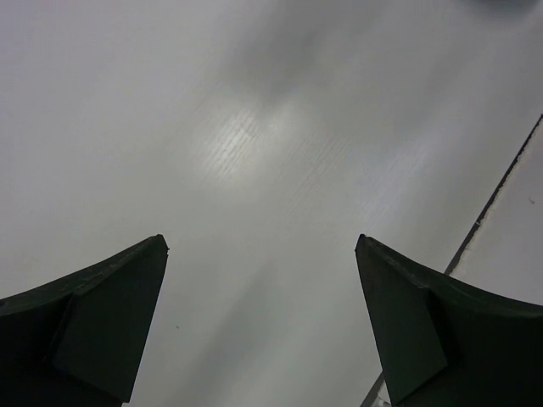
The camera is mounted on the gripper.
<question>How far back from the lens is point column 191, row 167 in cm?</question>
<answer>32.1 cm</answer>
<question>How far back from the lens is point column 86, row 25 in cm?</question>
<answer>30.6 cm</answer>
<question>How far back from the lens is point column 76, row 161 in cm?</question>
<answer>30.1 cm</answer>
